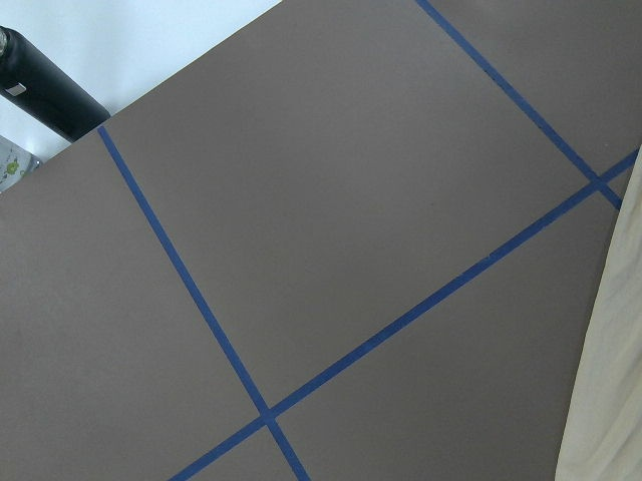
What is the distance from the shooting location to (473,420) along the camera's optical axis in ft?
1.401

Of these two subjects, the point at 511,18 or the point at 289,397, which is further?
the point at 511,18

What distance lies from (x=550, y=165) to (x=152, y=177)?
43.2cm

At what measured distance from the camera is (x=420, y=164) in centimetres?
49.6

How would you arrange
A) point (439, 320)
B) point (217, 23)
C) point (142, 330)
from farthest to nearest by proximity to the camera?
point (217, 23), point (142, 330), point (439, 320)

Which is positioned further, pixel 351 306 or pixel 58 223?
pixel 58 223

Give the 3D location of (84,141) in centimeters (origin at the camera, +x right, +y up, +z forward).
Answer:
(-28.7, 12.3, 56.5)

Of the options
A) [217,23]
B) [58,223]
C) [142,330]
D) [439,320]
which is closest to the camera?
[439,320]

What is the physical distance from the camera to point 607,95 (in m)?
0.484

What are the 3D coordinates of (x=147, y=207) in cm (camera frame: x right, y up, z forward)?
(-19.7, 4.0, 53.0)

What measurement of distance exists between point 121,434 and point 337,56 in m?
0.473

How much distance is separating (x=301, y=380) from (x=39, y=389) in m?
0.283

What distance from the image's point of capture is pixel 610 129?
18.71 inches

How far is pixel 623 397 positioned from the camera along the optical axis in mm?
410

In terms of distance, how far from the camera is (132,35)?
25.25 inches

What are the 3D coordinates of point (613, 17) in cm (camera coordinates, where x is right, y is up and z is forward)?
(31.9, 24.7, 50.6)

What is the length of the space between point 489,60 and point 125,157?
43.0cm

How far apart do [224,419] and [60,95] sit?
0.422m

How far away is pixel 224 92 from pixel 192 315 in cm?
26.3

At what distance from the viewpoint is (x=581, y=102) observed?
1.597 ft

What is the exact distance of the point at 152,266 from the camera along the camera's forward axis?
51.2 centimetres

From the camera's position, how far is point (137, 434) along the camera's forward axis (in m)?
0.468

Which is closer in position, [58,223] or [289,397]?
[289,397]
